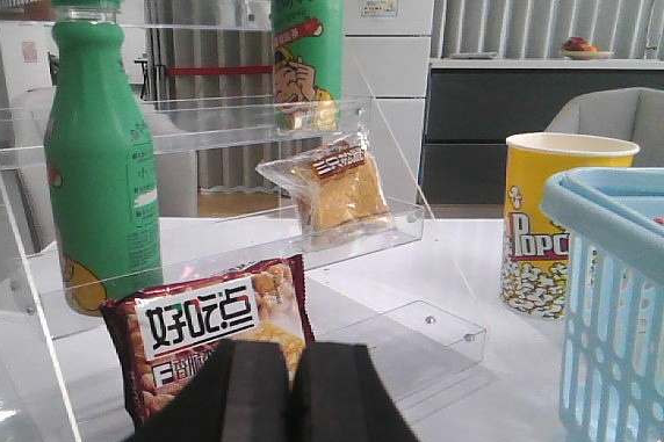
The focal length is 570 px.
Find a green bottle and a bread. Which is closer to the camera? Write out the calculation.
Green bottle: at (101, 174), depth: about 34.2 cm
Bread: at (341, 191), depth: about 48.7 cm
Comparison: 34.2 < 48.7
Answer: green bottle
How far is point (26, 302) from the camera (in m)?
0.358
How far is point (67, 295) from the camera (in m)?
0.360
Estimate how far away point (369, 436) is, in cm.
8.3
